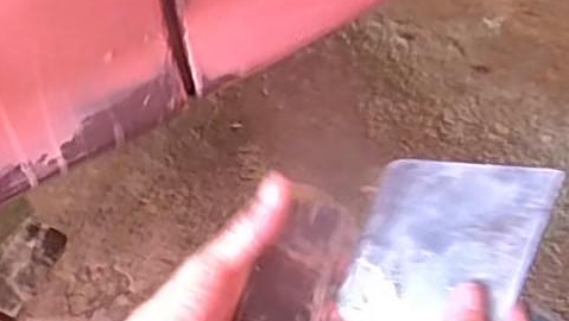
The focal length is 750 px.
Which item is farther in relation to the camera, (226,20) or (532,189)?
(532,189)

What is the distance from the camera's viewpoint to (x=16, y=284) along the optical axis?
87.7cm

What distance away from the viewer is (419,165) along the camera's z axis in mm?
475

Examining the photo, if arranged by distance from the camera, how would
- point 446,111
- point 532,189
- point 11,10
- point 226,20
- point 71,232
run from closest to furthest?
point 11,10, point 226,20, point 532,189, point 71,232, point 446,111

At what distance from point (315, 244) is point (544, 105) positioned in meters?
0.665

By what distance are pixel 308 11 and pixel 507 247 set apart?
180mm

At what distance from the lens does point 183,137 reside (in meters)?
1.007

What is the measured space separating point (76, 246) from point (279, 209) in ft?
1.895

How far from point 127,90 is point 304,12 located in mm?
105

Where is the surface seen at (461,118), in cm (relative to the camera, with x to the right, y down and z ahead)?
(24.3, -5.8, 104.7)

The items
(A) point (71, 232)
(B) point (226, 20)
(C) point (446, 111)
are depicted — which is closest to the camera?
(B) point (226, 20)

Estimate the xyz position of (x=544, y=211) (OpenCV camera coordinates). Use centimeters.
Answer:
(15.0, 2.9, 44.1)

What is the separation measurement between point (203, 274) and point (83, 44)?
0.461 feet

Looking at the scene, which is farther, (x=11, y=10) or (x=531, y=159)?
(x=531, y=159)

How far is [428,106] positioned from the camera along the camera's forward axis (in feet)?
3.472

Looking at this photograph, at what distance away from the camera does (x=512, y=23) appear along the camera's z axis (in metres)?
1.146

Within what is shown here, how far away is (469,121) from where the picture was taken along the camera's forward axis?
104.5 cm

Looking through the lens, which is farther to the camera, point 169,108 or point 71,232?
point 71,232

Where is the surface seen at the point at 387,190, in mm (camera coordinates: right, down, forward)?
(65, 19, 478)

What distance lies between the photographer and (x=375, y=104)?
1.056m

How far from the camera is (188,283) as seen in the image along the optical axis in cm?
40.9

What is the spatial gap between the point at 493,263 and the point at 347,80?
0.659 m

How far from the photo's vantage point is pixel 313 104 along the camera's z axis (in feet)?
3.452
